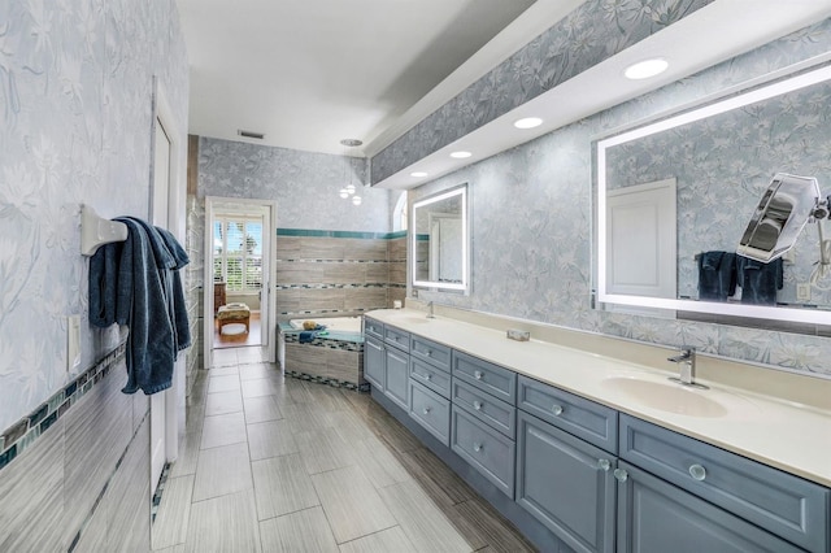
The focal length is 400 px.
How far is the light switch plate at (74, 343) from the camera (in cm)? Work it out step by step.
Endpoints: (74, 314), (73, 372)
True size ≈ 14.3 cm
Size in the image = √((74 − 73)² + (372 − 314)²) = 58 px
Distance from the camera = focal length × true size / size in the image = 400 × 14.3 / 58 = 98.6 cm
